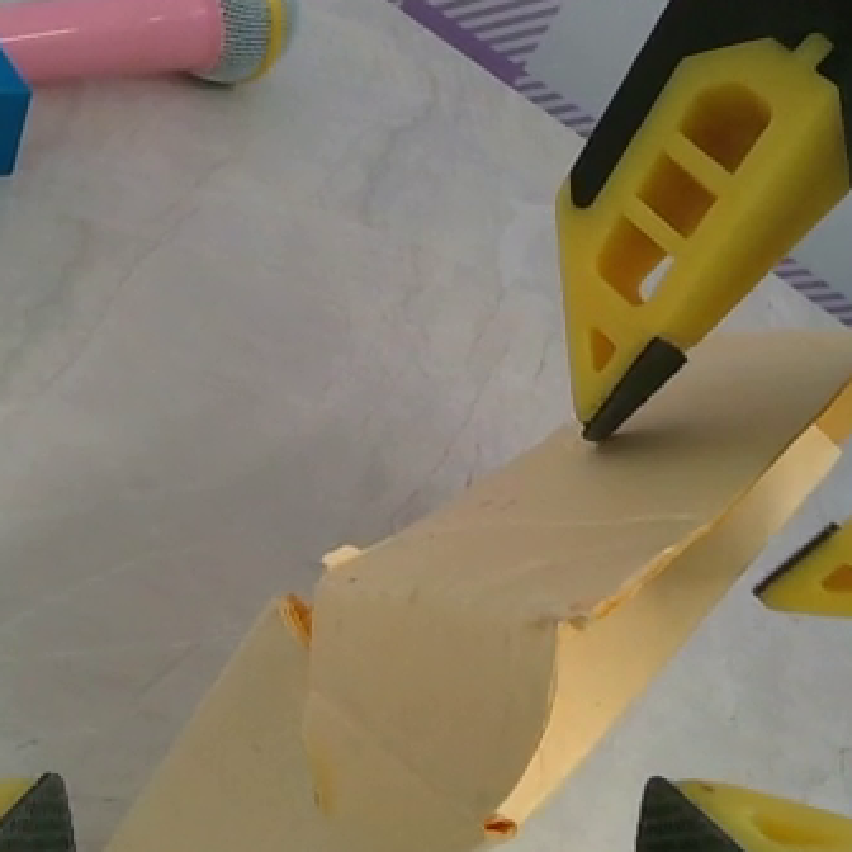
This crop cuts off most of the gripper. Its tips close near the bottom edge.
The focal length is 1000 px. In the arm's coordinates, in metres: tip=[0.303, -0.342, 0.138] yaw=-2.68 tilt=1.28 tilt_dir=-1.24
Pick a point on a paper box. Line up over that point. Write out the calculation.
Paper box: at (389, 726)
Going straight down, the gripper lands: below the picture
Error right in the picture ~ 0.012 m
Error up in the picture ~ 0.023 m
Picture right, in the arm's axes = (cos(yaw), sin(yaw)) = (cos(-2.68), sin(-2.68)) = (-0.895, -0.445)
Picture up, in the arm's axes = (-sin(yaw), cos(yaw)) = (0.445, -0.895)
Move = error right * picture right + error up * picture up = 0.012 * (-0.895, -0.445) + 0.023 * (0.445, -0.895) = (-0.001, -0.026) m
Target = tip + move = (0.303, -0.342) + (-0.001, -0.026) = (0.302, -0.368) m
Length of the move = sqrt((-0.001)**2 + (-0.026)**2) = 0.026 m
Lined up before moving (within 0.02 m)? 0.026 >= 0.02, so no
